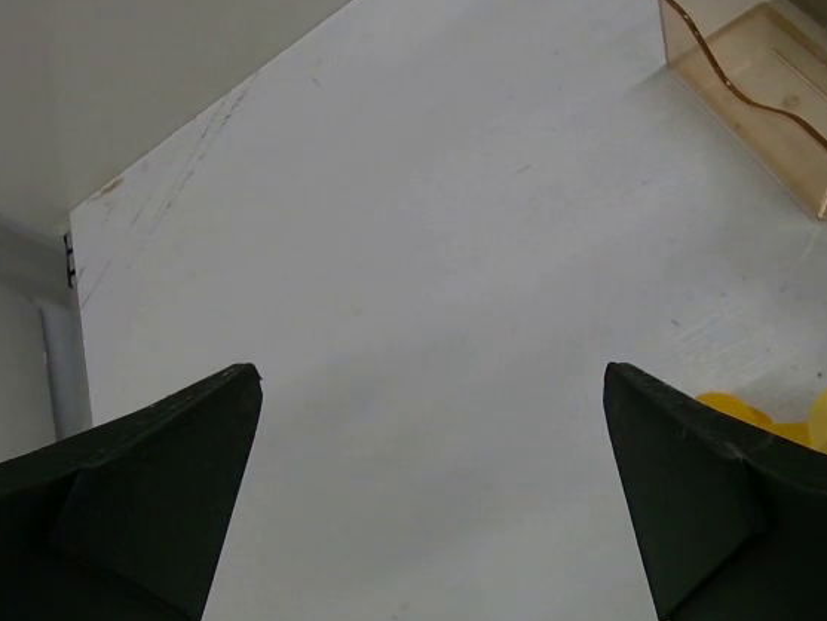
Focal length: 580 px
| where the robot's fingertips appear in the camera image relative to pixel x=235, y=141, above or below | below |
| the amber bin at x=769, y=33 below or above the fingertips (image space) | above |
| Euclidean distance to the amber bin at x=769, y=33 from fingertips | 35.5 cm |
